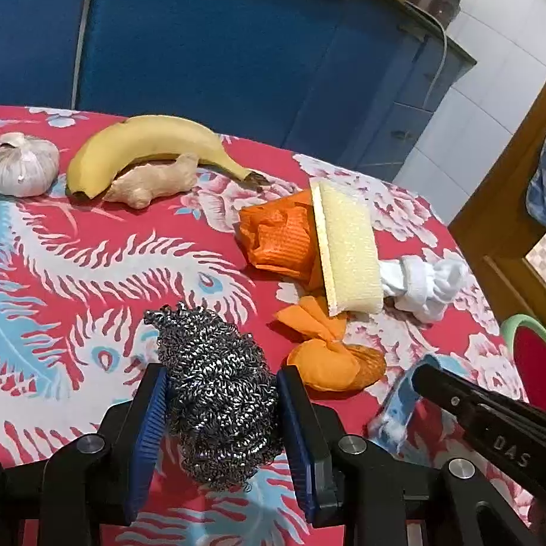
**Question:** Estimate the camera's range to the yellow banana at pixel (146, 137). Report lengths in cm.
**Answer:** 27.2 centimeters

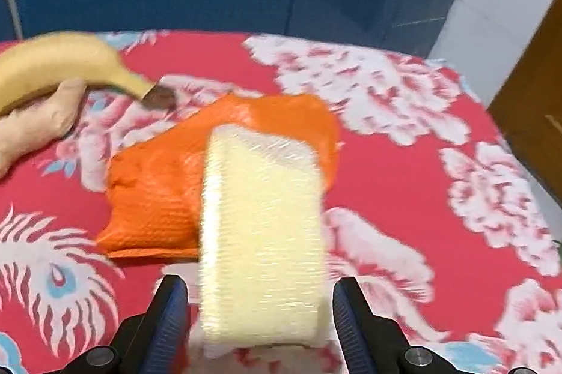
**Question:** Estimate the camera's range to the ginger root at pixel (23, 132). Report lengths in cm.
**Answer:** 17.3 centimeters

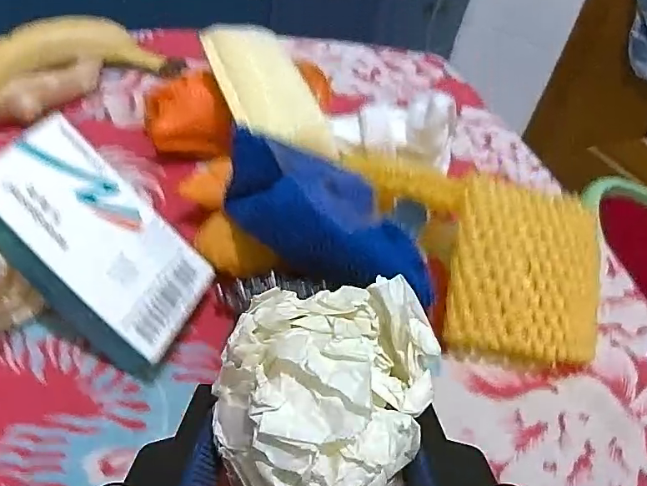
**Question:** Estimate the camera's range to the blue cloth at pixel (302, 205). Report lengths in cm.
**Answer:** 17.7 centimeters

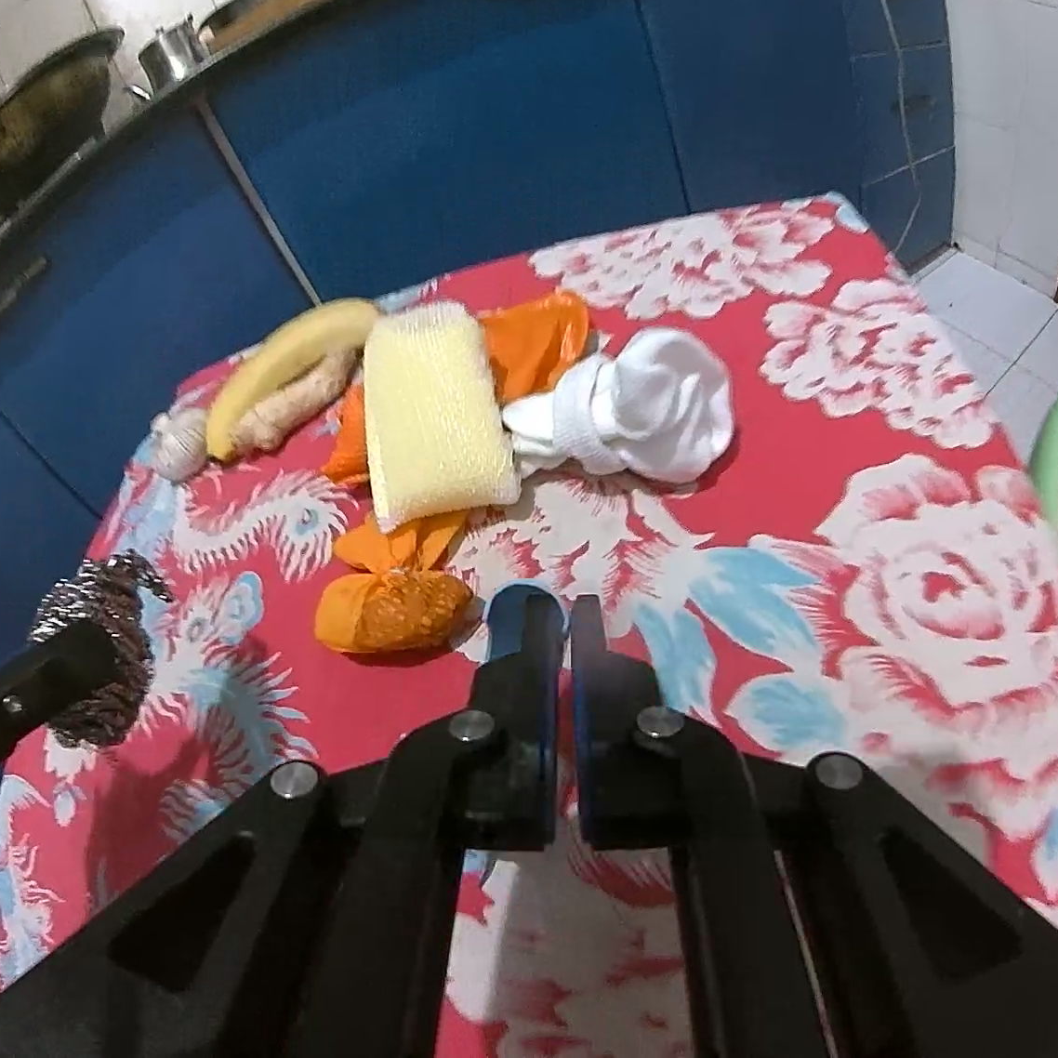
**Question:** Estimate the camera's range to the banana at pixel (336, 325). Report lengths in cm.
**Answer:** 33.2 centimeters

